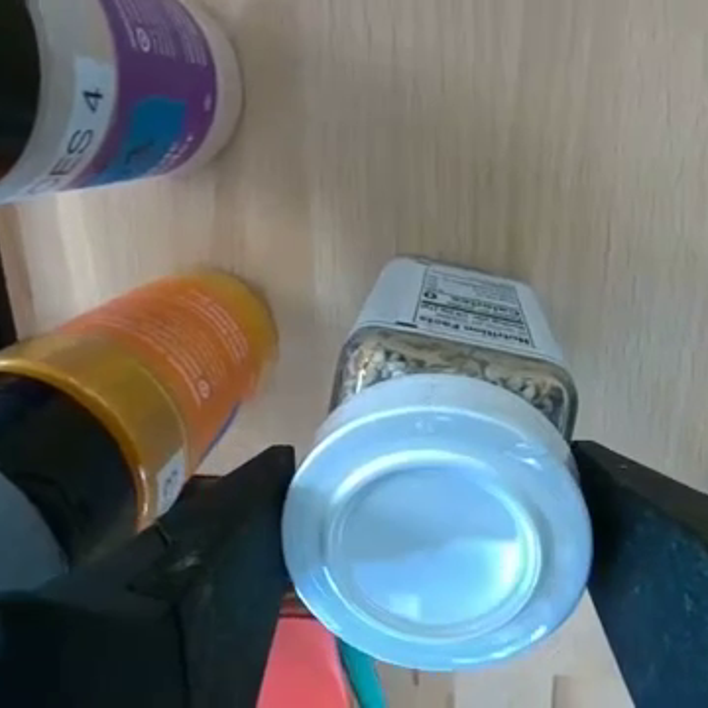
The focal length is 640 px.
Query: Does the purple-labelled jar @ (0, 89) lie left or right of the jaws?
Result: Left
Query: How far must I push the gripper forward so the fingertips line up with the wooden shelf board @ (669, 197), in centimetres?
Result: About 7.8 centimetres
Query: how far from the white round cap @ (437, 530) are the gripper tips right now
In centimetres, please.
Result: About 2.6 centimetres
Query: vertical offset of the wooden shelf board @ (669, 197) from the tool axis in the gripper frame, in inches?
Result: Up 1.5 inches
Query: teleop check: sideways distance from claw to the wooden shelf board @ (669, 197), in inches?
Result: Right 2.7 inches
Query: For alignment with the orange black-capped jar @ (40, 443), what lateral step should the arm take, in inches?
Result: Left 2.5 inches
